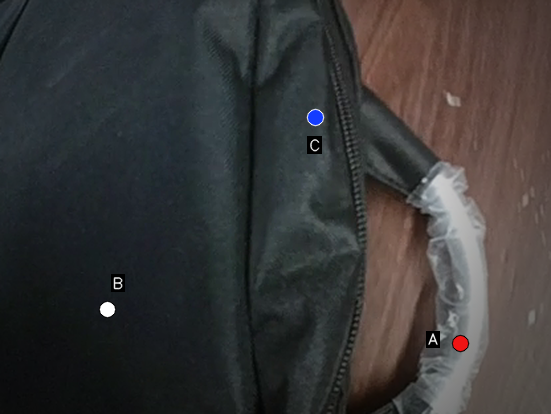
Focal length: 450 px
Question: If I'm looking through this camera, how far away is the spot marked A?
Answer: 14.7 cm.

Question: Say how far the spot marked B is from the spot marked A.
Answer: 12.5 cm.

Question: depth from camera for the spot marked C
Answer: 14.0 cm.

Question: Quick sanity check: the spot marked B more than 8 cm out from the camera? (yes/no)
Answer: Yes.

